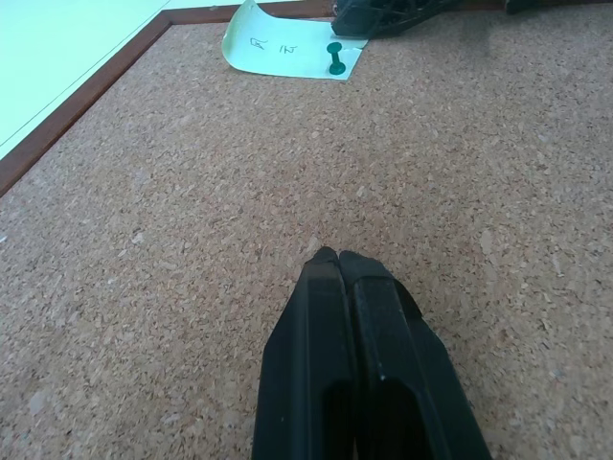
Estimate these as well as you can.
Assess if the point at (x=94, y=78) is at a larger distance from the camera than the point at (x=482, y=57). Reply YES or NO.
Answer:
YES
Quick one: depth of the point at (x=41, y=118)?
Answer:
8.1 in
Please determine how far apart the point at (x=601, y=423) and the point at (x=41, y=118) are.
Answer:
10.5 in
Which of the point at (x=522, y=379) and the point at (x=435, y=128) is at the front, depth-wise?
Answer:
the point at (x=522, y=379)
